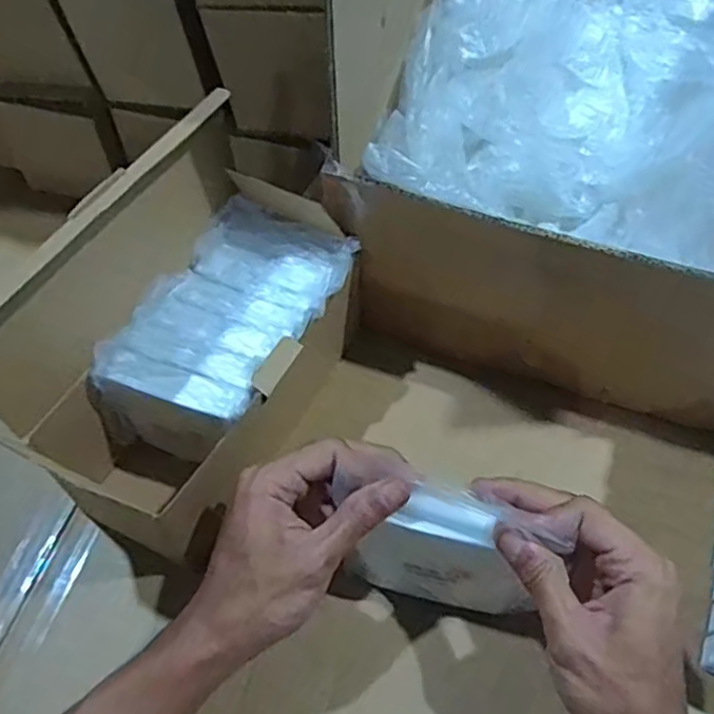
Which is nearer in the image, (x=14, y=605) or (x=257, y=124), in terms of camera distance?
(x=14, y=605)

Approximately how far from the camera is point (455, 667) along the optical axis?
398 millimetres

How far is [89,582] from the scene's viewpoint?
424mm

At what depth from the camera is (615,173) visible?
43.7 centimetres

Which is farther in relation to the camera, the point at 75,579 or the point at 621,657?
the point at 75,579

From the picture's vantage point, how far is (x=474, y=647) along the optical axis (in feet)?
1.32

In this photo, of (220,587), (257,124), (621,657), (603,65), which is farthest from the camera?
(257,124)

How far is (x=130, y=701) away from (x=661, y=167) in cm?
43.5

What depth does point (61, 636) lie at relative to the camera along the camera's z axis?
1.354 ft

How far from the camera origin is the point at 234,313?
42.4cm

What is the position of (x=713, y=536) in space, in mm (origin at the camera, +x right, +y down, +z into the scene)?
(237, 119, 435)

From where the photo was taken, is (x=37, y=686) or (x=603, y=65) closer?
(x=37, y=686)

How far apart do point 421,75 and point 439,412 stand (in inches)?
9.16

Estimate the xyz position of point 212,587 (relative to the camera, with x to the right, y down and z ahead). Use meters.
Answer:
(-0.071, 0.116, 0.344)

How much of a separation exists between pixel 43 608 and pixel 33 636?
0.02 metres

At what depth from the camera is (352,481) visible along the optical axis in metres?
0.35

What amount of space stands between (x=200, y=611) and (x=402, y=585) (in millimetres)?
123

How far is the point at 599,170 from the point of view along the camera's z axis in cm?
44.0

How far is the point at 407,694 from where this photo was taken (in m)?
0.39

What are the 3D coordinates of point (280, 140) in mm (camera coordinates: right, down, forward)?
(-56, -161, 507)

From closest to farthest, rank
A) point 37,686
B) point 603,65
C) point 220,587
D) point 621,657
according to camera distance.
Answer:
point 621,657
point 220,587
point 37,686
point 603,65

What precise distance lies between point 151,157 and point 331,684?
0.31m

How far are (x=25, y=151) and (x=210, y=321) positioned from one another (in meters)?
0.32
